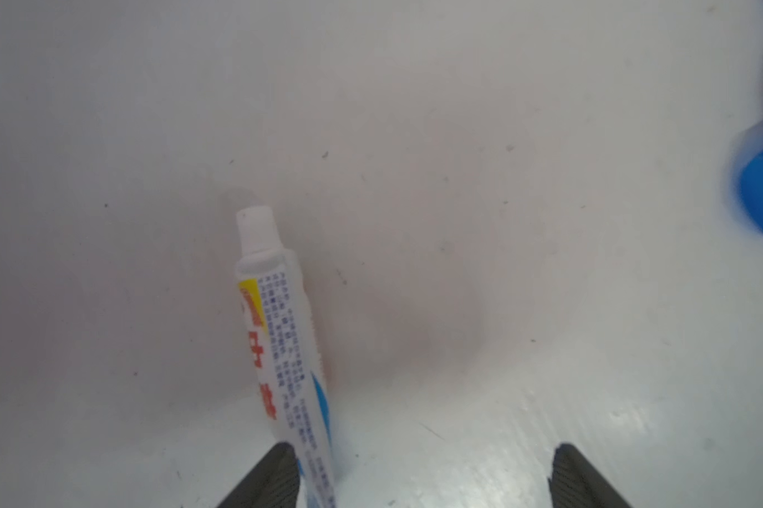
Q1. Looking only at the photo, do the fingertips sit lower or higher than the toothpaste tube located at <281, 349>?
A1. lower

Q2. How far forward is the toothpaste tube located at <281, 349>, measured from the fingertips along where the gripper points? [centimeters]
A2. ~2.3 cm

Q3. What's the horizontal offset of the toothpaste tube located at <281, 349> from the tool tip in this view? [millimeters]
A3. 37 mm left

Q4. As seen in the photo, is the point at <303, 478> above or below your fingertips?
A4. below

